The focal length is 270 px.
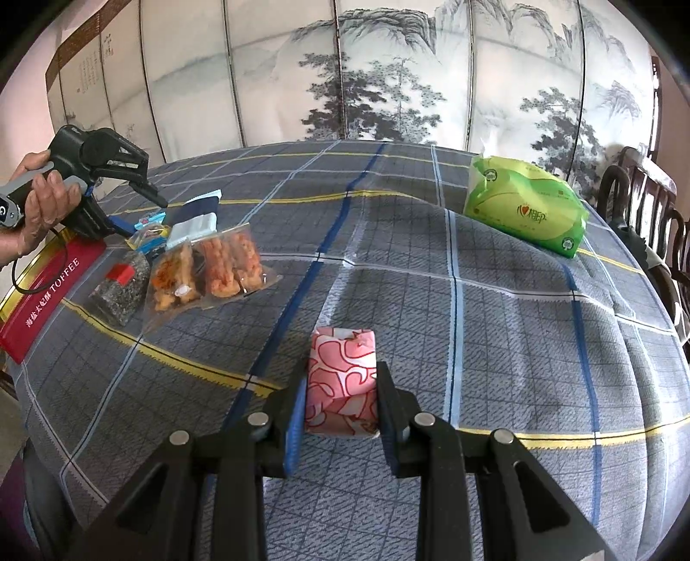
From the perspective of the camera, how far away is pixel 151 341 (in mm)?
152

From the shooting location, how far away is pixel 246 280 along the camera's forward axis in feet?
0.56

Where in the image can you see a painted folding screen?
(388,69)

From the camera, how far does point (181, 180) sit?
1.454ft

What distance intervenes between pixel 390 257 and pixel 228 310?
12.4 cm

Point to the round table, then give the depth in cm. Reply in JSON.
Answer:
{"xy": [495, 324], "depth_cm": 14.8}

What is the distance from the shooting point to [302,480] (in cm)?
9.5

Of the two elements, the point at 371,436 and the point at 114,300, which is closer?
the point at 371,436

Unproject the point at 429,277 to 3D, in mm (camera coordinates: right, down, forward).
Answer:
(63, -15, 179)

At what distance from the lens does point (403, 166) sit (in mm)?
369

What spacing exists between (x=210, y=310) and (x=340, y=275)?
0.314ft

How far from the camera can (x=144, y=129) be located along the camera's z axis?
93.1 centimetres

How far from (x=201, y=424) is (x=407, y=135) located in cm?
108.2

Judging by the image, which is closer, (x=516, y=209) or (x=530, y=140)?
(x=516, y=209)

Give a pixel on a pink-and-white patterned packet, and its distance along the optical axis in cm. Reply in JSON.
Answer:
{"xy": [342, 380], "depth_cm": 10.3}

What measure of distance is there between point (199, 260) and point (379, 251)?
0.14 metres

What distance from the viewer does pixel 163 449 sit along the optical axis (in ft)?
0.18

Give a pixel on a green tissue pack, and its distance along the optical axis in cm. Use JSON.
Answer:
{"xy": [525, 209], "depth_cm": 19.4}

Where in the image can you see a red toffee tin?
(43, 297)

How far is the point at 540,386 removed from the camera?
11.4cm

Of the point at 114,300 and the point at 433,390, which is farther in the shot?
the point at 114,300

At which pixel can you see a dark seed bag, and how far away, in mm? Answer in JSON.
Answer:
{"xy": [120, 286], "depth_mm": 157}

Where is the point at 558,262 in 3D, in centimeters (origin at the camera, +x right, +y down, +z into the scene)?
(18.2, -3.1, 16.4)
